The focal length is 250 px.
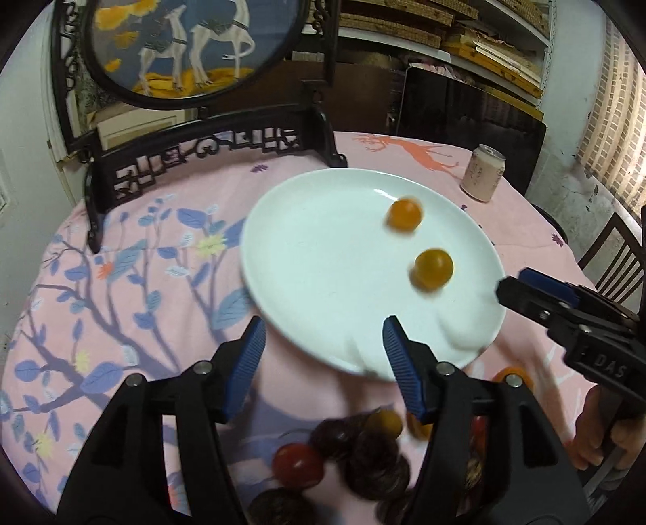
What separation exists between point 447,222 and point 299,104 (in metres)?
0.278

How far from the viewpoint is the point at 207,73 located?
22.8 cm

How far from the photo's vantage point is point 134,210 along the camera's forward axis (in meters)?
0.264

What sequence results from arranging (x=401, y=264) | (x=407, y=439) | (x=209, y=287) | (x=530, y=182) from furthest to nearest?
(x=530, y=182)
(x=401, y=264)
(x=209, y=287)
(x=407, y=439)

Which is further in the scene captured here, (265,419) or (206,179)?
(206,179)

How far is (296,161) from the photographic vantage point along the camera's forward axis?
378mm

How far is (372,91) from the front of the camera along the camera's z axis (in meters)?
0.884

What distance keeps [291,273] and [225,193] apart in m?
0.164

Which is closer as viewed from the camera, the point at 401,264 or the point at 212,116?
the point at 401,264

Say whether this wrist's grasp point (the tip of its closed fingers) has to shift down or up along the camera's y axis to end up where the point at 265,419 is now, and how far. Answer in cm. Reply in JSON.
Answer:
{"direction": "down", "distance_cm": 7.3}

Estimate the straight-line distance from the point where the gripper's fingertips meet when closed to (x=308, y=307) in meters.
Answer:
0.062

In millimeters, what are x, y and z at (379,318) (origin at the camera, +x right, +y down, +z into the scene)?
(46, 50, 192)

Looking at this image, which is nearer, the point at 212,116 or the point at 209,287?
the point at 209,287

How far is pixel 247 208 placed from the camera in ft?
0.915

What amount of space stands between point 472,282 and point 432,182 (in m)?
0.227

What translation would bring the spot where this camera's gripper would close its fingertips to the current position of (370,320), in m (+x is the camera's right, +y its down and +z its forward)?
(0.038, 0.016, 0.059)

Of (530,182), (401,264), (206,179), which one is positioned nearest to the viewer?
(401,264)

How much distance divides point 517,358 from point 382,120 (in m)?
1.079

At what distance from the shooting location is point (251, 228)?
0.687ft

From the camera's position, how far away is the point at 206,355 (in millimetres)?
159

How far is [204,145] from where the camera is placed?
0.995 ft

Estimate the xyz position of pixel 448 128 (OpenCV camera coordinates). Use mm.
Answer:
(631, -637, 1009)

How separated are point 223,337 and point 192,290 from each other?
5.7cm

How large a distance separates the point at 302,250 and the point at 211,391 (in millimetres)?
177

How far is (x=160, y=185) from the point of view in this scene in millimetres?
304

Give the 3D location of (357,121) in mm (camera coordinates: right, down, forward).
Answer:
(156, -593, 979)

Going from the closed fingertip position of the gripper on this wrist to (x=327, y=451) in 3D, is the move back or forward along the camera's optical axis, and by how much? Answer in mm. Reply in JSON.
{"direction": "back", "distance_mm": 23}
